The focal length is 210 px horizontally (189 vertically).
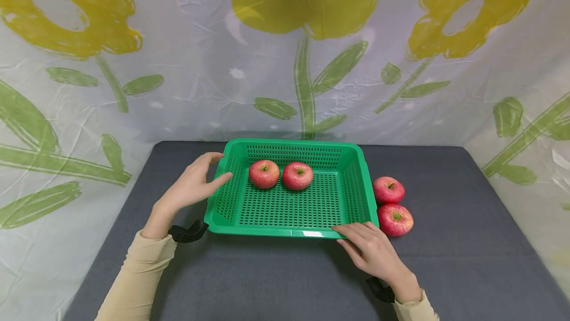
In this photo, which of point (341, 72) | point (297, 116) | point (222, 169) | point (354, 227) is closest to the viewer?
point (354, 227)

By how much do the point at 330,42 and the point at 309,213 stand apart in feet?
1.353

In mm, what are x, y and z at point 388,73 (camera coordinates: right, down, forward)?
(206, -202, 445)

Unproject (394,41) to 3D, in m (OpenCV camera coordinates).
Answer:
(0.192, -0.242, 0.392)

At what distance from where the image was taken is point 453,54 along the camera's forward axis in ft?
1.385

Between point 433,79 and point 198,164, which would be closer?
point 198,164

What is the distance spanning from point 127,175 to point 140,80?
0.283m

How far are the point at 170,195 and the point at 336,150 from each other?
1.309 feet

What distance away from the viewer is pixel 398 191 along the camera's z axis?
20.36 inches

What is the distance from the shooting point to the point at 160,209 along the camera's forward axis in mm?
331

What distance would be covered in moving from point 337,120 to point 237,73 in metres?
0.290

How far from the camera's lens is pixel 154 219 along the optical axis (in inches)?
12.75

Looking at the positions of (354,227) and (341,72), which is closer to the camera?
(354,227)

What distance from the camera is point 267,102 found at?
19.56 inches

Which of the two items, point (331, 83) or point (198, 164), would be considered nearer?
point (198, 164)

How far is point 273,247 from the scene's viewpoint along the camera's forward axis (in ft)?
1.630

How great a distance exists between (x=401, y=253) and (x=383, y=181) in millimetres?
185

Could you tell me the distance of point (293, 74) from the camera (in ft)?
1.414

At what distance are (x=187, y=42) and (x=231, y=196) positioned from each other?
0.359 m

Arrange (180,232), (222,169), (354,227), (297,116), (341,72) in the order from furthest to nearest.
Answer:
(297,116) > (222,169) > (341,72) > (354,227) > (180,232)

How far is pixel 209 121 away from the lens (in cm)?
58.2

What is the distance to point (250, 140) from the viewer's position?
56.9 cm

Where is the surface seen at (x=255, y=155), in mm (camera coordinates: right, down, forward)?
(-92, -16, 584)
